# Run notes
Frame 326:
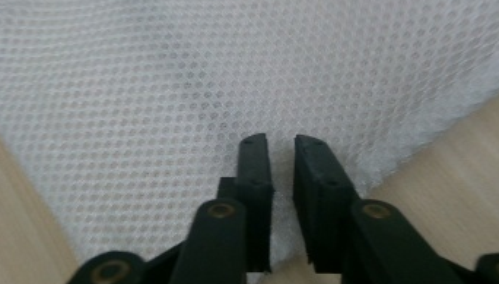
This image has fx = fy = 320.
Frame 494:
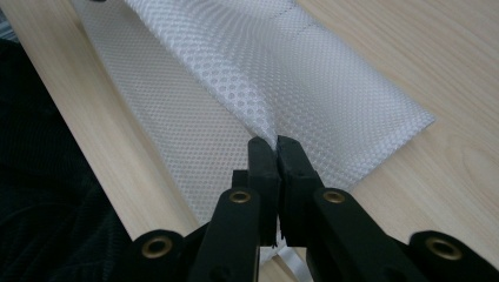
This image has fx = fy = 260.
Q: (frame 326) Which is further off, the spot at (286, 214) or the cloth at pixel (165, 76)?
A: The cloth at pixel (165, 76), I'd say.
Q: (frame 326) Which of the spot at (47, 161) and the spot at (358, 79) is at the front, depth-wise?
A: The closer one is the spot at (358, 79).
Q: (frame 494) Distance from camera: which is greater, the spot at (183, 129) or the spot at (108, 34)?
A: The spot at (108, 34) is further away.
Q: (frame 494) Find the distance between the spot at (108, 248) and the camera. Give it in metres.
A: 0.199 metres or so.
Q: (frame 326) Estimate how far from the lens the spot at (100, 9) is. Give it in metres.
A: 0.141 metres from the camera.
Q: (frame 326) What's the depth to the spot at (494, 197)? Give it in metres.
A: 0.112 metres from the camera.
